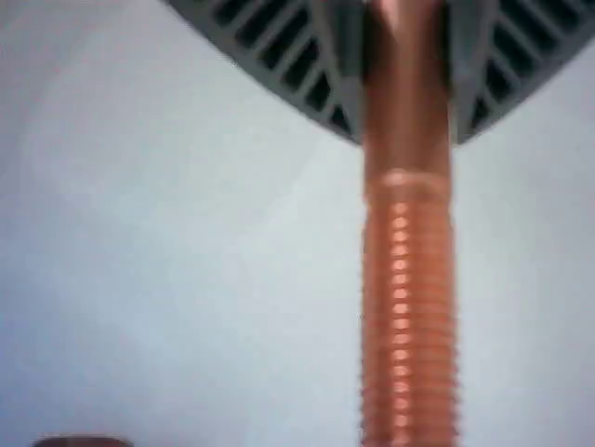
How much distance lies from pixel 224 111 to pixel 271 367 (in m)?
0.136

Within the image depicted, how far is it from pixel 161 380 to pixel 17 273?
0.315 ft

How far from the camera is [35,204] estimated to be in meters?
0.205

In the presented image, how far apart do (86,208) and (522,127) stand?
0.643 feet

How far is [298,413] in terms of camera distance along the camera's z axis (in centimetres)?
23.8

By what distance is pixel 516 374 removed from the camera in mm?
213

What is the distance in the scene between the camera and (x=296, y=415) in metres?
0.240

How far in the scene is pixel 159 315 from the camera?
0.223 m

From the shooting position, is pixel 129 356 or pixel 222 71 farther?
pixel 129 356

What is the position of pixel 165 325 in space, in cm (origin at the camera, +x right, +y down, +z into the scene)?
(-7.0, 5.4, 22.5)

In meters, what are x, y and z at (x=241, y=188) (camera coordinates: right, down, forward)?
(-0.025, -0.016, 0.191)

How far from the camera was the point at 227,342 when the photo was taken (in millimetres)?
225

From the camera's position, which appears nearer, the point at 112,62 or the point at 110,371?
the point at 112,62

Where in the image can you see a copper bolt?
[409, 308]

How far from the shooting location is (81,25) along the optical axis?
0.556ft

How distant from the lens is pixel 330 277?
0.666 feet

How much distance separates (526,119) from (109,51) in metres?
0.170
